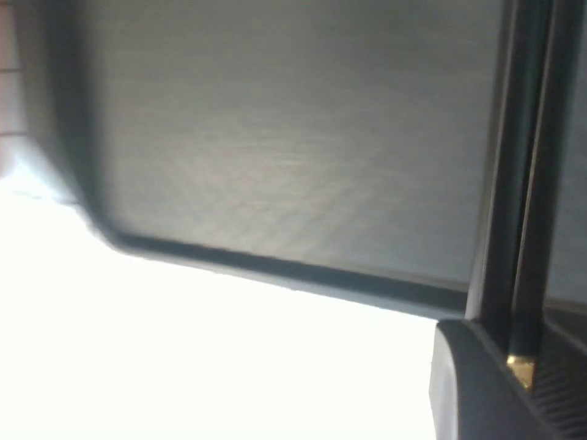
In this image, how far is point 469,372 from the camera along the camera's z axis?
0.304ft

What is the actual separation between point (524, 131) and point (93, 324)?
33.1cm

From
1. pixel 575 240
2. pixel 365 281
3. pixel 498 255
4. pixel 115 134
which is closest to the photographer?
pixel 498 255

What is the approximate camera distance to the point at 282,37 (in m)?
0.26

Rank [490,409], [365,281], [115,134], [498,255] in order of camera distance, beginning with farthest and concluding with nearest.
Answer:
[115,134]
[365,281]
[498,255]
[490,409]

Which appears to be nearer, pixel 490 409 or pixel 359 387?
pixel 490 409

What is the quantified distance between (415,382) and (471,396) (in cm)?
19.2

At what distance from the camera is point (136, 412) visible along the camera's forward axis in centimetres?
36.9

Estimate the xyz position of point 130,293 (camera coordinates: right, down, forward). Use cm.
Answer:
(-10.3, 4.6, 35.0)

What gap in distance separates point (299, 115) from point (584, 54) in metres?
0.12

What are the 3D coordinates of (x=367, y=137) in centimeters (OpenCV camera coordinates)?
(3.4, -3.7, 25.3)

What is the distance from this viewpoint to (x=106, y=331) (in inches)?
14.48

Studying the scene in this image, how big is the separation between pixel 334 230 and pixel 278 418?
0.396ft

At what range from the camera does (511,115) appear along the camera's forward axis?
4.19 inches

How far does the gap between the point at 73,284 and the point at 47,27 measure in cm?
16.4

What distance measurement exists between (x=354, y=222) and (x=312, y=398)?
10.5 cm

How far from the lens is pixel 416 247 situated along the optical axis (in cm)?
25.2

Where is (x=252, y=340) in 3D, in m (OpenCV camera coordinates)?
(-0.023, 0.068, 0.312)

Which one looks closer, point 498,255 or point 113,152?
point 498,255

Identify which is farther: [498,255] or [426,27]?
[426,27]

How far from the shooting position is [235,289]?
311 mm

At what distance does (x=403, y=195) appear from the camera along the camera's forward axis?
0.822 ft

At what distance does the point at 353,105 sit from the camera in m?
0.25
